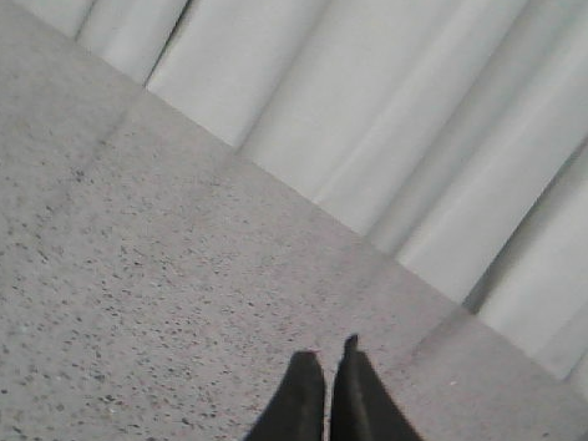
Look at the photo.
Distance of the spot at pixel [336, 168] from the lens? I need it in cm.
About 61.9 cm
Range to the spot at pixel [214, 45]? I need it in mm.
About 578 mm
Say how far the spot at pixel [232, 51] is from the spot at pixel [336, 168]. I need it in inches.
About 5.9 in
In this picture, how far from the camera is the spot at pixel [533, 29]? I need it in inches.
About 22.9 in
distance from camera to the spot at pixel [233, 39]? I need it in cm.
About 57.5 cm
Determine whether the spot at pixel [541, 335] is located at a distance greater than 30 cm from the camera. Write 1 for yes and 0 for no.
1
